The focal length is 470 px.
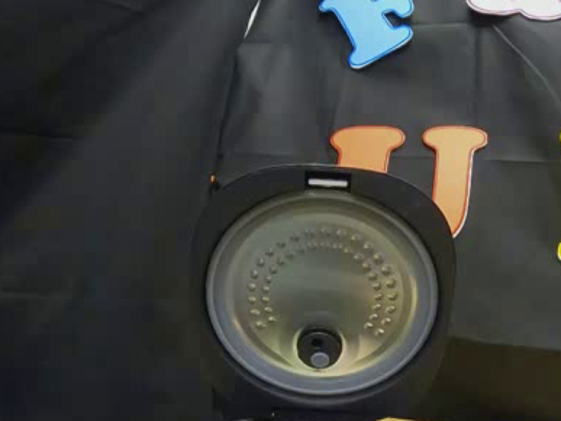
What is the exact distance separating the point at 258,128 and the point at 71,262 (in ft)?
1.840

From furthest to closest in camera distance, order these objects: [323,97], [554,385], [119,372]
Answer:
[323,97], [119,372], [554,385]

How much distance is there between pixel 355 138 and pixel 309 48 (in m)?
0.365

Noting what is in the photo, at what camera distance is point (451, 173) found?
2.873 feet

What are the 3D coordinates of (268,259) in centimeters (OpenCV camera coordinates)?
(-1.0, 4.6, 39.0)

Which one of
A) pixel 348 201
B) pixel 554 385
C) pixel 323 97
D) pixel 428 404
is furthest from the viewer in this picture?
pixel 323 97

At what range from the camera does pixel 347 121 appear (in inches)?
41.79

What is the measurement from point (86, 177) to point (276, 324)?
2.277 feet

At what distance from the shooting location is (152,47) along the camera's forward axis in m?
1.042

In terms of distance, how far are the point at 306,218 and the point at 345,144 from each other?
0.701 metres

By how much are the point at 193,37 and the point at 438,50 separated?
0.607m

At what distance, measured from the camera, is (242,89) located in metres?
1.192

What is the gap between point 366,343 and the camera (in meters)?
0.387

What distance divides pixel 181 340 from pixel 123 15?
35.34 inches

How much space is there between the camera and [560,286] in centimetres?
69.0

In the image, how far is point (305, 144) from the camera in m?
1.087

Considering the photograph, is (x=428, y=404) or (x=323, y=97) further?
(x=323, y=97)

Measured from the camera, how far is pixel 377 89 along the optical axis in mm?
1038

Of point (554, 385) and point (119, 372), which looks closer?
point (554, 385)

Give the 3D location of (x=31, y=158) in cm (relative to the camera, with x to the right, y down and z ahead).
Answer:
(-50.4, -14.6, 83.2)

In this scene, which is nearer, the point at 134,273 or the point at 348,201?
the point at 348,201

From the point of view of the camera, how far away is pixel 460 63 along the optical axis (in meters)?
0.926

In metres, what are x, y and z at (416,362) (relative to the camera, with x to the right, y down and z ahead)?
(0.118, 0.150, 0.369)
